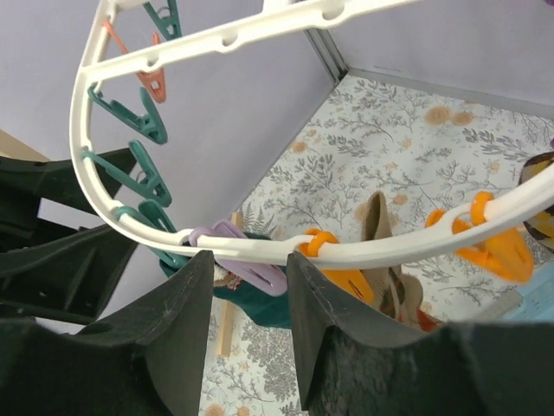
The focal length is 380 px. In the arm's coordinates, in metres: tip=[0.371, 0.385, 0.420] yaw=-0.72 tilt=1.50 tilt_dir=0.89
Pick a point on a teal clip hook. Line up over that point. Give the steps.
Teal clip hook: pixel (147, 188)
Where the gripper would land: (445, 399)
Offset right in the image ≈ -0.081 m
Offset up in the image ≈ 0.078 m
Image right, in the arm's axes = (cos(yaw), sin(yaw)) = (cos(-0.72), sin(-0.72)) = (0.752, -0.659)
Image up, in the arm's axes = (-sin(yaw), cos(yaw)) = (0.659, 0.752)
Move = offset right × image right + offset up × image up = -0.081 × (0.752, -0.659) + 0.078 × (0.659, 0.752) = (-0.010, 0.112) m
Target = tip + move = (0.371, 0.385) + (-0.010, 0.112) = (0.361, 0.497) m
Length of the move = √((-0.010)² + 0.112²) = 0.112 m
Lined up before the move (within 0.02 m)? 0.112 ≥ 0.02, so no
